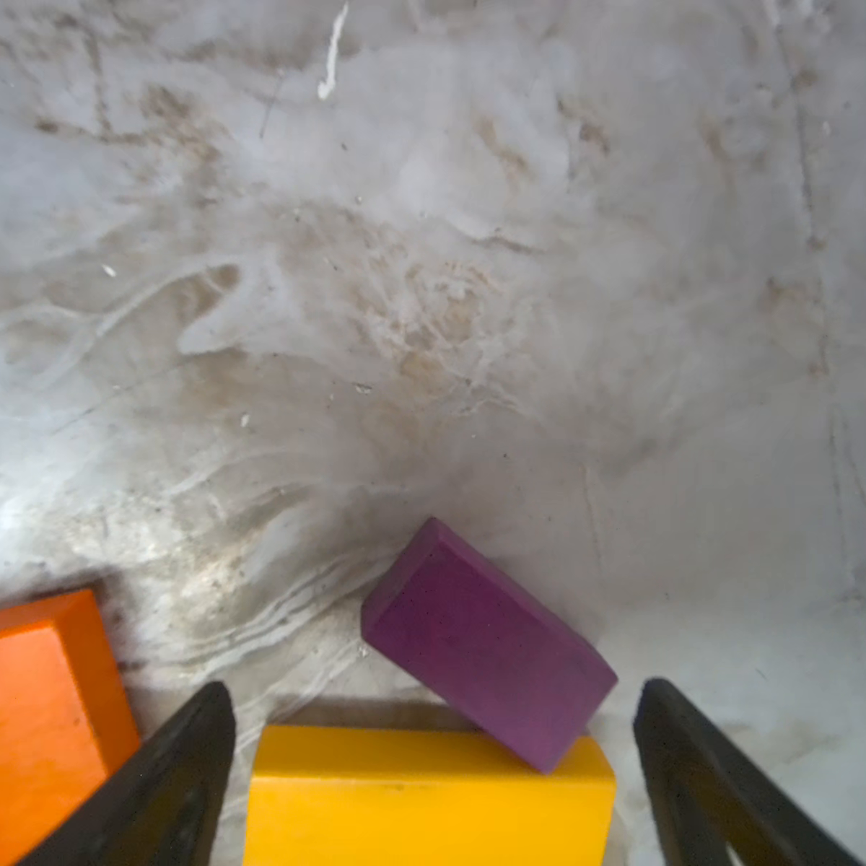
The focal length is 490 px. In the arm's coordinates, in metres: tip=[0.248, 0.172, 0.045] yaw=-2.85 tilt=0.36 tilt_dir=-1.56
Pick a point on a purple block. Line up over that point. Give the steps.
Purple block: pixel (486, 644)
Where the gripper would land: (433, 658)
Gap right in the picture ≈ 0.012 m
Gap up in the picture ≈ 0.003 m
Picture right, in the arm's axes = (cos(yaw), sin(yaw)) = (cos(-2.85), sin(-2.85)) = (-0.958, -0.287)
Picture up, in the arm's axes = (-sin(yaw), cos(yaw)) = (0.287, -0.958)
Move = gap right × picture right + gap up × picture up = 0.012 × (-0.958, -0.287) + 0.003 × (0.287, -0.958) = (-0.011, -0.006) m
Target = tip + move = (0.248, 0.172) + (-0.011, -0.006) = (0.237, 0.166) m
Length of the move = √((-0.011)² + (-0.006)²) = 0.013 m
Lined up before the move (within 0.02 m)? 0.013 < 0.02, so yes
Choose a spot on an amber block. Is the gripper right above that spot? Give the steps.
Amber block: pixel (431, 795)
Where the gripper would land: (433, 658)
Gap right in the picture ≈ 0.000 m
Gap up in the picture ≈ -0.034 m
Picture right, in the arm's axes = (cos(yaw), sin(yaw)) = (cos(-2.85), sin(-2.85)) = (-0.958, -0.287)
Picture up, in the arm's axes = (-sin(yaw), cos(yaw)) = (0.287, -0.958)
Move = gap right × picture right + gap up × picture up = 0.000 × (-0.958, -0.287) + (-0.034) × (0.287, -0.958) = (-0.010, 0.033) m
Target = tip + move = (0.248, 0.172) + (-0.010, 0.033) = (0.238, 0.205) m
Length of the move = √((-0.010)² + 0.033²) = 0.034 m
Lined up (within 0.02 m)? 0.034 ≥ 0.02, so no
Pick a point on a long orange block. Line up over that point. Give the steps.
Long orange block: pixel (24, 712)
Where the gripper would land: (433, 658)
Gap right in the picture ≈ -0.086 m
Gap up in the picture ≈ -0.005 m
Picture right, in the arm's axes = (cos(yaw), sin(yaw)) = (cos(-2.85), sin(-2.85)) = (-0.958, -0.287)
Picture up, in the arm's axes = (-sin(yaw), cos(yaw)) = (0.287, -0.958)
Move = gap right × picture right + gap up × picture up = -0.086 × (-0.958, -0.287) + (-0.005) × (0.287, -0.958) = (0.081, 0.029) m
Target = tip + move = (0.248, 0.172) + (0.081, 0.029) = (0.329, 0.201) m
Length of the move = √(0.081² + 0.029²) = 0.086 m
Lined up before the move (within 0.02 m)? 0.086 ≥ 0.02, so no
